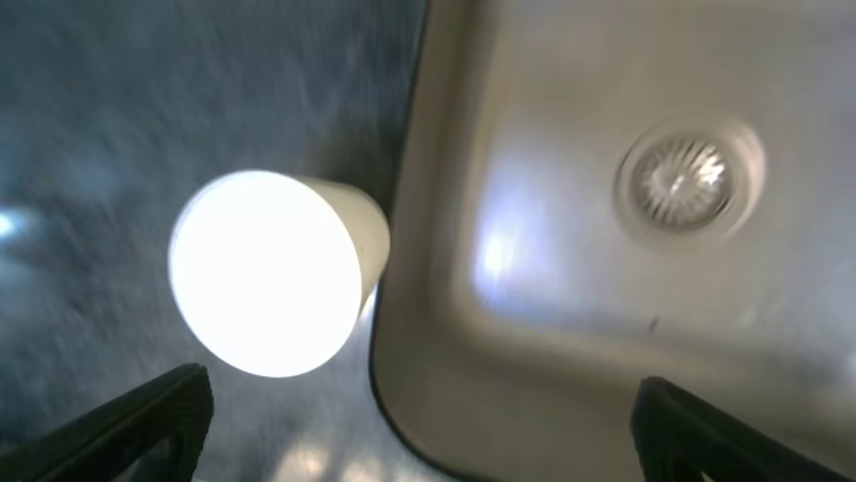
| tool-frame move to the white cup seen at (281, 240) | 54 millimetres to the left, then 0 millimetres up, then 66 millimetres forward. |
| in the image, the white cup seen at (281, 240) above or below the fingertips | Above. |
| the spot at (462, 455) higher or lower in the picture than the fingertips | Lower. |
